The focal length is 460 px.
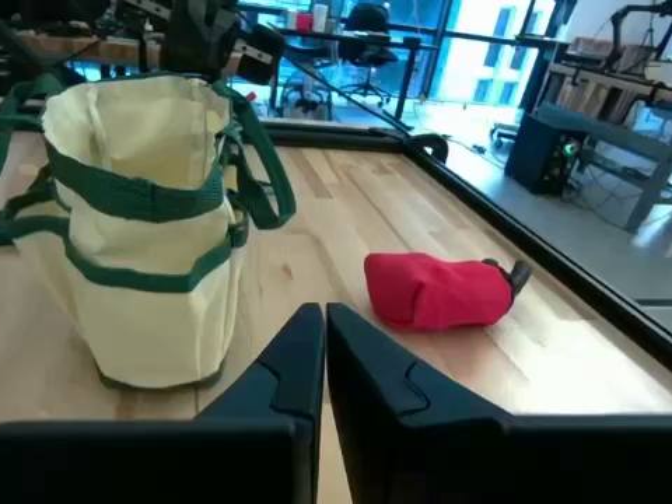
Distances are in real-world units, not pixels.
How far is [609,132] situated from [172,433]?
3755 millimetres

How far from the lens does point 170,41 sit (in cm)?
46.9

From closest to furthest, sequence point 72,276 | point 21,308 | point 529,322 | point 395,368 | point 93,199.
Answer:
point 395,368 < point 93,199 < point 72,276 < point 21,308 < point 529,322

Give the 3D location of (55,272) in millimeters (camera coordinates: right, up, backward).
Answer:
(-145, -11, -221)

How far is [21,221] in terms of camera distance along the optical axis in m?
0.21

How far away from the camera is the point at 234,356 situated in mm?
305

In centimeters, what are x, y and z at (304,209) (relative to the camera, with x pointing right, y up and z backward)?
(-3.8, 5.0, -53.3)

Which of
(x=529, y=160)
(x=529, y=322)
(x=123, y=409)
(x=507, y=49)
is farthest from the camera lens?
(x=507, y=49)

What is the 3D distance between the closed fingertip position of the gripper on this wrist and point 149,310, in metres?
0.14

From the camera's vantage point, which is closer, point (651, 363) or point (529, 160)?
point (651, 363)

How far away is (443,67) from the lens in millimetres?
4475

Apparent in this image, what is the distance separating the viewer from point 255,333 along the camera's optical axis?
329 millimetres

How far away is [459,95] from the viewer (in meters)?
4.59

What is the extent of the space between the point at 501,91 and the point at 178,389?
4817 millimetres

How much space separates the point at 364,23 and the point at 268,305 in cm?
431.3

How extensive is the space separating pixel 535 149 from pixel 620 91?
611 millimetres

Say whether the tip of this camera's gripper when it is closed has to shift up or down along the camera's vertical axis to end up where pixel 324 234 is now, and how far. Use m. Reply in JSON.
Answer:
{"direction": "up", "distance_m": 0.037}

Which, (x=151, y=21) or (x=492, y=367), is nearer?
(x=492, y=367)

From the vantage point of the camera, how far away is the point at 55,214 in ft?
0.71

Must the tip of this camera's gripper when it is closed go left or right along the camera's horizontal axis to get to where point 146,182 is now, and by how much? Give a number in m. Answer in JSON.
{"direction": "left", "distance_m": 0.078}

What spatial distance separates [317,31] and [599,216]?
2.61 meters

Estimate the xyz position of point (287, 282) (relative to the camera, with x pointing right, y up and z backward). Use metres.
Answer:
(-0.043, -0.026, -0.395)

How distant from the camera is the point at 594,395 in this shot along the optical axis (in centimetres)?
34.0

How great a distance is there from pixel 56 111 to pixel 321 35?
395.1 centimetres

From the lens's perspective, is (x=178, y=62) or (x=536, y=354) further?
(x=178, y=62)

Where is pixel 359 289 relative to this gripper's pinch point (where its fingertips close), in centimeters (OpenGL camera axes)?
(2.0, -1.4, -29.7)

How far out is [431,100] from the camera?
460.8cm
